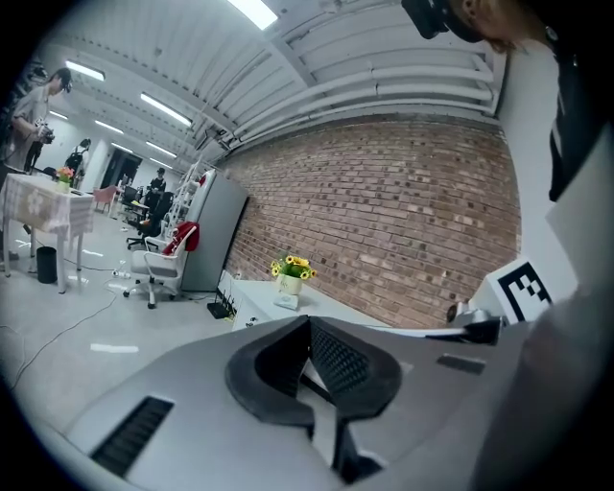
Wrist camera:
Between the sunflower pot at x=291, y=279 and the brick wall at x=384, y=212, which is nearer the lens?
The sunflower pot.
Now find how far the brick wall at x=384, y=212 is from the sunflower pot at x=291, y=279.
0.78 meters.
Need depth of point x=307, y=190 from the camera.
1.36 meters.
How far off is point x=249, y=182 from whoever took this picture?
2.03 meters.
Can you tell me whether point x=247, y=135 or point x=345, y=128 is closer to the camera?
Point x=345, y=128.
Estimate how far point x=345, y=128 lies from point x=233, y=245 in the physical scene.
1.98 meters.
what is distance of point x=371, y=148 to the camera
1.07 meters.
